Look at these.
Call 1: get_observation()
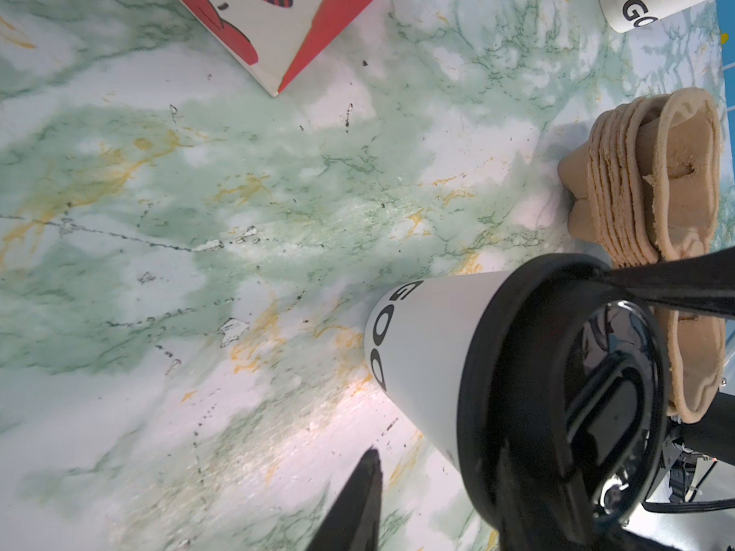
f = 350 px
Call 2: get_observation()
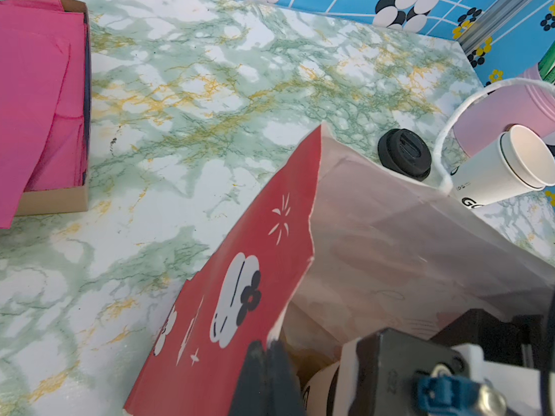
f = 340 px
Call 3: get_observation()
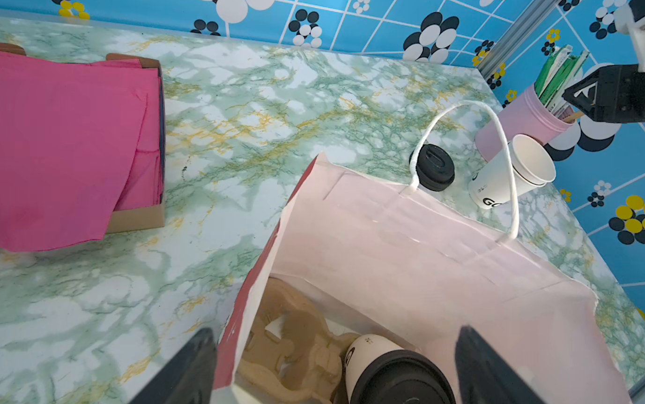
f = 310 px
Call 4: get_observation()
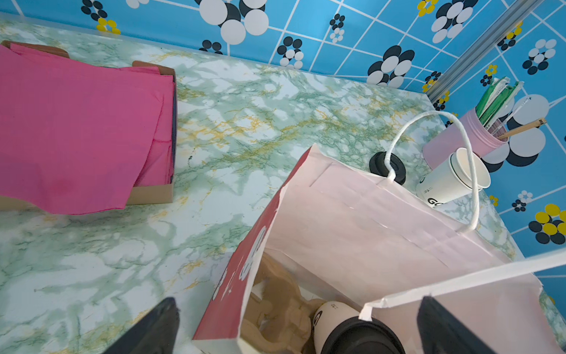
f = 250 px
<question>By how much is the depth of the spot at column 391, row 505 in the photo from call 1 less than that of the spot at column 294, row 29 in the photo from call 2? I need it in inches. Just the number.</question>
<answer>13.8</answer>
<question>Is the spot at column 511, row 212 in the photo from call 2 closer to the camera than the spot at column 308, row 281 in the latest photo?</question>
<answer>no</answer>
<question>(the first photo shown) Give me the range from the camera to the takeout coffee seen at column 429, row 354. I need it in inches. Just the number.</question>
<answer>4.8</answer>
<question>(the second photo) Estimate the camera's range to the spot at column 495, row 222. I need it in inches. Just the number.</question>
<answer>23.3</answer>
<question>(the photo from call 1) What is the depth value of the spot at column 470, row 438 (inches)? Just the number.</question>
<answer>3.6</answer>
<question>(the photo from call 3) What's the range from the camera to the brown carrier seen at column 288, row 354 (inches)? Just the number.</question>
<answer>14.5</answer>
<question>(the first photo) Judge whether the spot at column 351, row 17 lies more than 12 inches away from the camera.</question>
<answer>no</answer>
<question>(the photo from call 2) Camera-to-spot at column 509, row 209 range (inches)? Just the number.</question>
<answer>24.6</answer>
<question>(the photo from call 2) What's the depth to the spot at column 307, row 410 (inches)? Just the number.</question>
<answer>11.5</answer>
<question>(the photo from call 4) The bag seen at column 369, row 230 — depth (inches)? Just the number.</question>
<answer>8.8</answer>
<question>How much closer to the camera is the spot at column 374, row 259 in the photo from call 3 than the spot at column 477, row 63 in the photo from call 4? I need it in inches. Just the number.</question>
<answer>18.3</answer>
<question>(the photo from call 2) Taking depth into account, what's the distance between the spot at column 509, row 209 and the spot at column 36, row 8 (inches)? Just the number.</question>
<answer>29.8</answer>
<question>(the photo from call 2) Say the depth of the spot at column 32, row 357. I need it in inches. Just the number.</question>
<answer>10.9</answer>
